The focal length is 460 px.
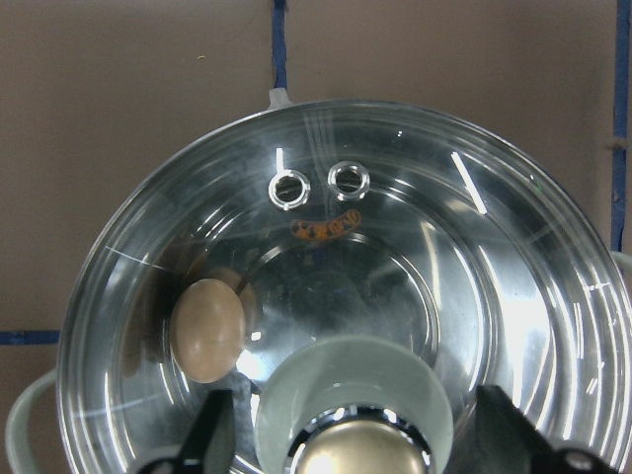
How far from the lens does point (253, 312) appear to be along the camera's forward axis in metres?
0.278

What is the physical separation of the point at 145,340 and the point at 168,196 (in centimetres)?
7.6

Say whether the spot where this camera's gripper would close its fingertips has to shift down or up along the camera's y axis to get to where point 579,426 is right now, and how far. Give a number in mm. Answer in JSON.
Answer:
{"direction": "down", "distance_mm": 27}

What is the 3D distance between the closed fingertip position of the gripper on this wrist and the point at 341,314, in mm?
128

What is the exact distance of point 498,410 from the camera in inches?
5.09

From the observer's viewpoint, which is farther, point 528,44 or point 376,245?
point 528,44

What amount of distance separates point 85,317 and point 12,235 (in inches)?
6.91

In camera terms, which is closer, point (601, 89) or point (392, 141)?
point (392, 141)

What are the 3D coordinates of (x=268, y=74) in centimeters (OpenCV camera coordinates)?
(-3.7, -11.0, 31.4)

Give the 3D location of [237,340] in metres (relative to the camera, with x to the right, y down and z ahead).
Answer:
(-0.048, 0.061, 0.261)

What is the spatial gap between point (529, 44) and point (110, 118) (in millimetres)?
295

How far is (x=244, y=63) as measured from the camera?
0.313 m

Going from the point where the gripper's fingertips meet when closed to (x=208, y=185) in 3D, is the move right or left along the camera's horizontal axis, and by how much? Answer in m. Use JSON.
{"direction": "left", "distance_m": 0.061}

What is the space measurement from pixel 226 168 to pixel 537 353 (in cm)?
17.2

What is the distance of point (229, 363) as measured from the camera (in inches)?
10.28

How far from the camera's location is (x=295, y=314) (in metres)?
0.284

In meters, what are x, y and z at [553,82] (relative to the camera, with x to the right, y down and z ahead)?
(0.163, -0.107, 0.320)

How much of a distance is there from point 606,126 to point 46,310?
0.417 meters

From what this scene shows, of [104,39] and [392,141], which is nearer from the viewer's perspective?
[392,141]

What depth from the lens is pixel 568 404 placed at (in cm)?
20.9

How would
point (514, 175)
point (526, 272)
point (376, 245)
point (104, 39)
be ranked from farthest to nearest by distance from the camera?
point (104, 39) > point (376, 245) > point (526, 272) > point (514, 175)

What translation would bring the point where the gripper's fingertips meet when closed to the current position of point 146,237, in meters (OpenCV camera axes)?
(-0.087, -0.059, 0.038)

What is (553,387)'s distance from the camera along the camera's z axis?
0.214 metres

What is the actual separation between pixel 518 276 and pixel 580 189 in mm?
143

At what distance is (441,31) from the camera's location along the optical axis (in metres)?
0.315

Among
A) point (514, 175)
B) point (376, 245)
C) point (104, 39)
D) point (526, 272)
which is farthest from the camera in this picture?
point (104, 39)

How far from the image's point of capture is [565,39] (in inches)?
12.51
